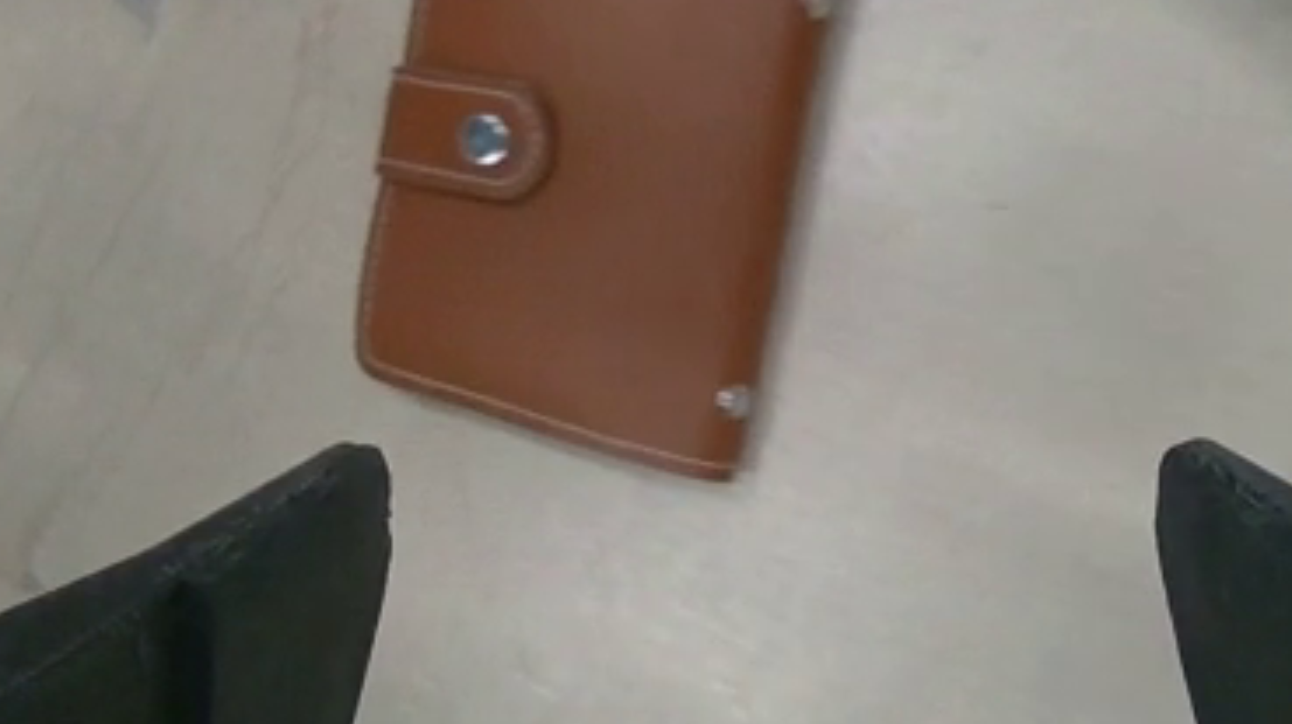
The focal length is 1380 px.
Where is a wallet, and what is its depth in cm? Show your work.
Position in the image: (596, 117)
Endpoints: (387, 120), (793, 199)
Size in pixels = sqrt((793 - 387)**2 + (199 - 120)**2) = 414 px
Physical size ~ 7.9 cm
Depth = focal length * physical size / size in pixels = 1380 * 7.9 / 414 = 26.3 cm
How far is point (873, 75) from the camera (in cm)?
24.9
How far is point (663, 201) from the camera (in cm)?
24.9
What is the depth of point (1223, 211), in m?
0.23
